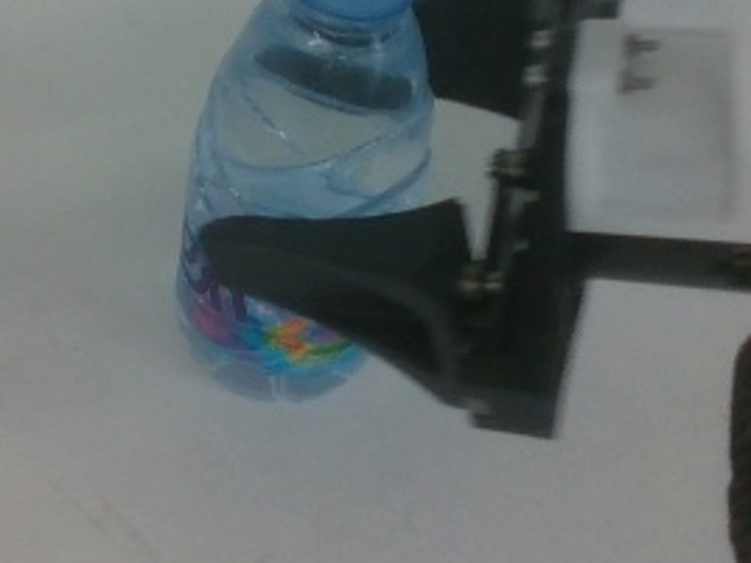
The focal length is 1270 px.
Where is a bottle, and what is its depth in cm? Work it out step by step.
Pixel: (320, 105)
Endpoints: (197, 129), (426, 155)
Apparent span = √((426 − 197)² + (155 − 129)²) = 230 px
True span ≈ 5.8 cm
Depth = focal length × true span ÷ apparent span = 1270 × 5.8 ÷ 230 = 32.0 cm
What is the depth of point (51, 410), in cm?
37.7
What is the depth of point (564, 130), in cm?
26.3
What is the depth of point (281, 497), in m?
0.366
